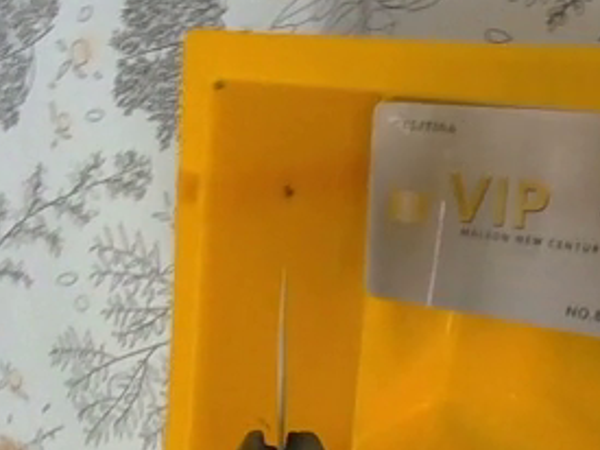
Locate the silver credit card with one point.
x=526, y=219
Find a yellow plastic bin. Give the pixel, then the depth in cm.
x=492, y=435, 26.1 cm
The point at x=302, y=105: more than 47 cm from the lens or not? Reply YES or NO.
NO
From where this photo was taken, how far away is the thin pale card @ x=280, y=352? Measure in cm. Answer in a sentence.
It's 24.6 cm away.
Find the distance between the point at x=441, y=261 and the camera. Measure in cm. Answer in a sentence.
It's about 25.2 cm away.
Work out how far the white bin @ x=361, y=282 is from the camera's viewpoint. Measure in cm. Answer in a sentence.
I don't see the white bin anywhere in the frame.
